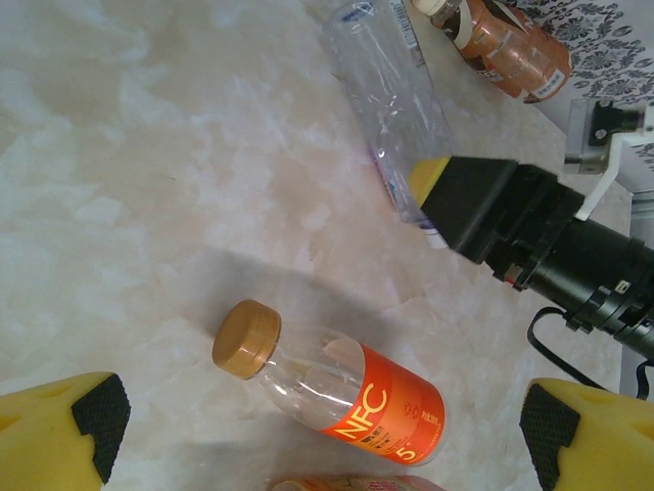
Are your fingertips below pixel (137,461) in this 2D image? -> no
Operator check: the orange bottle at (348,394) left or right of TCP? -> right
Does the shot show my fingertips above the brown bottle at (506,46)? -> no
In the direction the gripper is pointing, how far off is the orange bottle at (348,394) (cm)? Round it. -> 10 centimeters
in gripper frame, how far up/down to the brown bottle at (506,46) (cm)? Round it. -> 8 centimeters up
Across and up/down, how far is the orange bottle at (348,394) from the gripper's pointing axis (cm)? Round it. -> 1 centimeter to the right and 10 centimeters down
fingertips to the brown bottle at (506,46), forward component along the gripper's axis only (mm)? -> 319 millimeters
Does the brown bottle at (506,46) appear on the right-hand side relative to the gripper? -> yes
